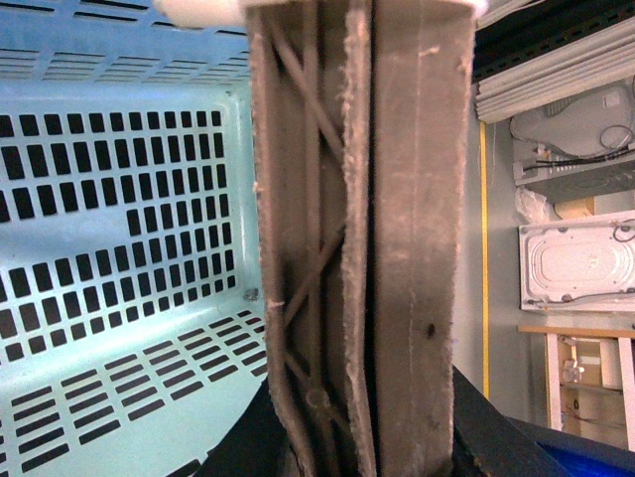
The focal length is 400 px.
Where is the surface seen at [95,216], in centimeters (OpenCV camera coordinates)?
(-16.6, -2.0, 29.5)

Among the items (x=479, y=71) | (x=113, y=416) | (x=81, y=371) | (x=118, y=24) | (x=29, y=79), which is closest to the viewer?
(x=113, y=416)

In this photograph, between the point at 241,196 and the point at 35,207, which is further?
the point at 241,196

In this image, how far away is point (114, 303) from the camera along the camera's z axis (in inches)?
12.56

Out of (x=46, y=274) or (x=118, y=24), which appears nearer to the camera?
(x=118, y=24)

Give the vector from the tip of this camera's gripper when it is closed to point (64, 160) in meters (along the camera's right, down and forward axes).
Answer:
(-0.184, -0.078, 0.171)

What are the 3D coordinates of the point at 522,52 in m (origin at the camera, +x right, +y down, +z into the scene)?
(0.372, -0.344, 0.710)

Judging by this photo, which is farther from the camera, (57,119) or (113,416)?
(57,119)

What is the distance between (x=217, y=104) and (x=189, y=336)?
0.658ft

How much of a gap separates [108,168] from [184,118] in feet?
0.234

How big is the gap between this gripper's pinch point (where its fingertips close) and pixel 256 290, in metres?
0.304

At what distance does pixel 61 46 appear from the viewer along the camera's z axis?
0.194 metres

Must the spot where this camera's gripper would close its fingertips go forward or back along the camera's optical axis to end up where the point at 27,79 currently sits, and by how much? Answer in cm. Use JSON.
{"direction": "forward", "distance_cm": 13.4}

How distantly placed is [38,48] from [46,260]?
15.2 cm

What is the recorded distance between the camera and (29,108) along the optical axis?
25.1 cm

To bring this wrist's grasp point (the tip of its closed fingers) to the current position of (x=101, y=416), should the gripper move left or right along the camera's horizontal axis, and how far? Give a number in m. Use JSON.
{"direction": "left", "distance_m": 0.030}

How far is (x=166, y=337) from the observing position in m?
0.341

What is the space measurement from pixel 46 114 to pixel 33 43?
0.291 ft

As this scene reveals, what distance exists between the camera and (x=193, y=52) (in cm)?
24.0

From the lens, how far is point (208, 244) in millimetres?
364

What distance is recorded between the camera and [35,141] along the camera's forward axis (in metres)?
0.259

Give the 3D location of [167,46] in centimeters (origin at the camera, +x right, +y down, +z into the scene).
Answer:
(-8.4, -11.0, 22.0)

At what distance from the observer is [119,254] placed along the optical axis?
313mm

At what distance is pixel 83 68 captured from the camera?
0.770 feet

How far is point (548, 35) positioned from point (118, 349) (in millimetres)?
788

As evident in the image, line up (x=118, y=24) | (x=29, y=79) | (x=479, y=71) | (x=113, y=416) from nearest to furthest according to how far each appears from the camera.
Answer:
(x=113, y=416), (x=118, y=24), (x=29, y=79), (x=479, y=71)
